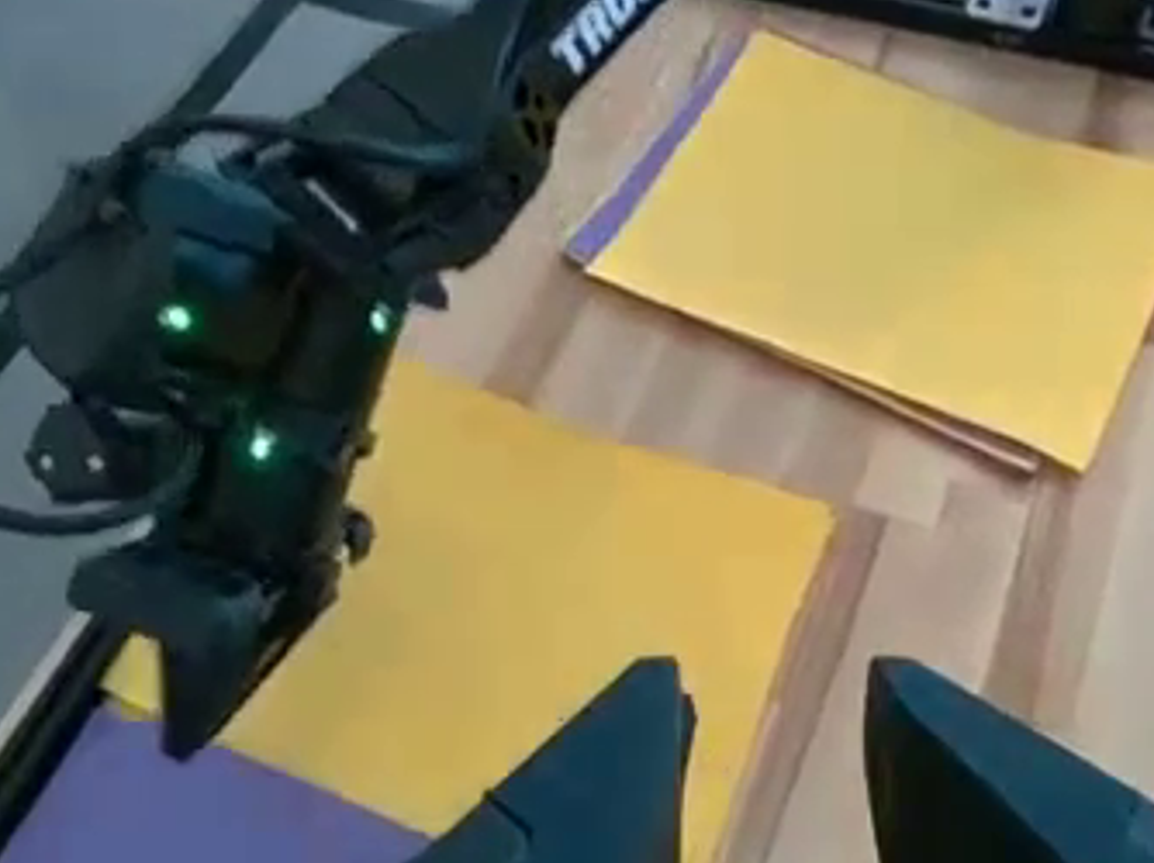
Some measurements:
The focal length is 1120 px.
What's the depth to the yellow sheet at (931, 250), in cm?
Maybe 67.5cm.
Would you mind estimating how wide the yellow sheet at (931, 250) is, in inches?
12.3in, roughly.
